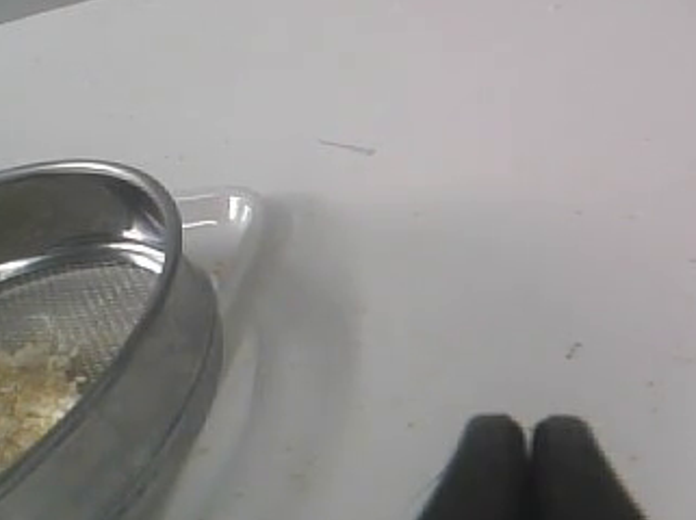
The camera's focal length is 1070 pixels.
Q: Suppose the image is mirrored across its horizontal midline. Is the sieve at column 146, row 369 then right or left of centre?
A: left
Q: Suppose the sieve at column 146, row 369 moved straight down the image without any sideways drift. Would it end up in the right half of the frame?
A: no
